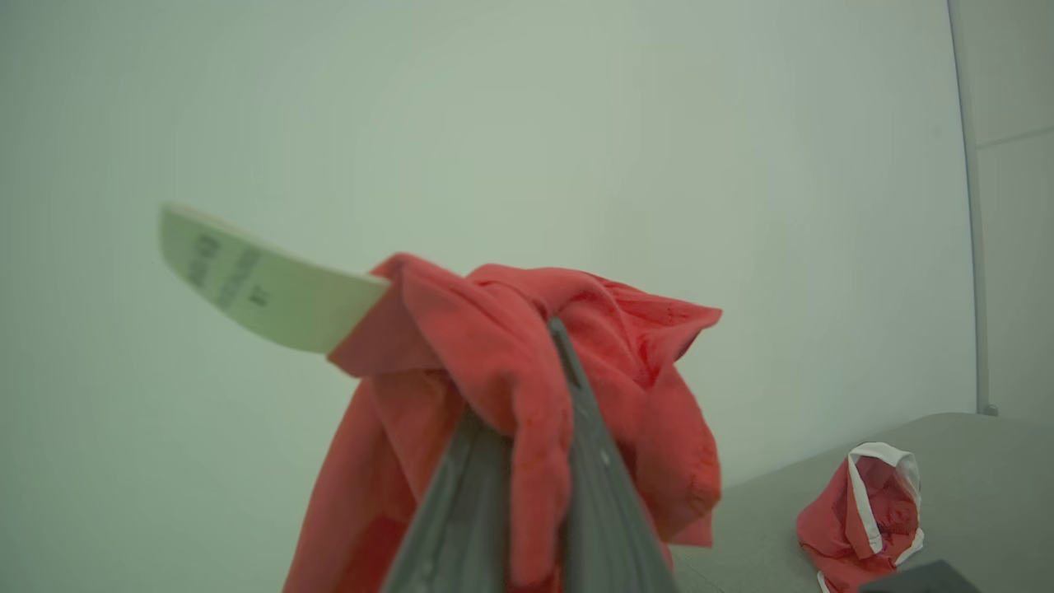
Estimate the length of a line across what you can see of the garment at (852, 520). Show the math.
Physical size ≈ 16.7 cm
Edge pixels: (802, 546), (920, 487)
Apparent size = √((920 − 802)² + (546 − 487)²) = 132 px
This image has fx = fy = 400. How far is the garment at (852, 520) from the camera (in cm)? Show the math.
Distance = focal length × physical size / apparent size = 400 × 16.7 / 132 = 50.6 cm
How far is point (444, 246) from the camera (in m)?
0.613
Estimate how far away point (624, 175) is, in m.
0.717
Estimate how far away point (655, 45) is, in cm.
71.6
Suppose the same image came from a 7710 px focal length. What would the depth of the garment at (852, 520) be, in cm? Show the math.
Distance = focal length × physical size / apparent size = 7710 × 16.7 / 132 = 975.4 cm
